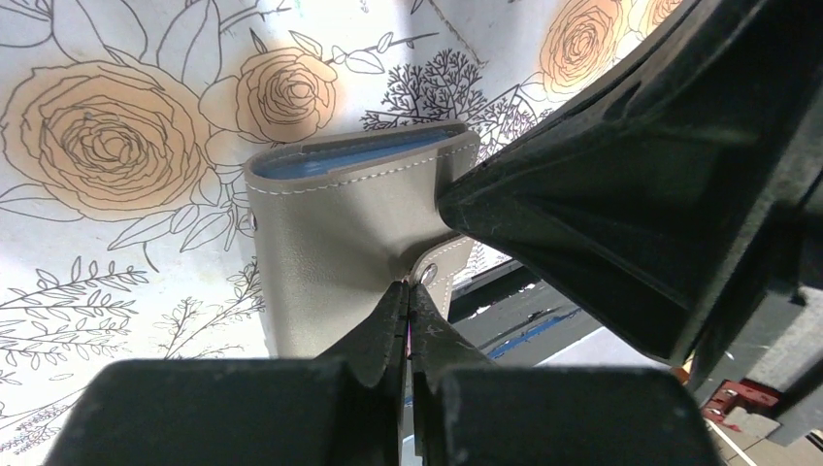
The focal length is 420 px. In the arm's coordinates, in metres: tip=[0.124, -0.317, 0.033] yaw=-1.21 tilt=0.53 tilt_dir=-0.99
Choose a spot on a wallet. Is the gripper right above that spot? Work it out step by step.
Wallet: pixel (330, 243)
Where the gripper would land: (378, 249)
Offset right in the picture ≈ -0.023 m
Offset up in the picture ≈ 0.029 m
Picture right, in the arm's axes = (cos(yaw), sin(yaw)) = (cos(-1.21), sin(-1.21)) = (0.353, -0.936)
Picture up, in the arm's axes = (-sin(yaw), cos(yaw)) = (0.936, 0.353)
Move = offset right · picture right + offset up · picture up = -0.023 · (0.353, -0.936) + 0.029 · (0.936, 0.353) = (0.019, 0.032) m
New position = tip + move = (0.124, -0.317) + (0.019, 0.032) = (0.143, -0.285) m
Length of the move = √(0.019² + 0.032²) = 0.037 m
Lined up (within 0.02 m)? 0.037 ≥ 0.02, so no
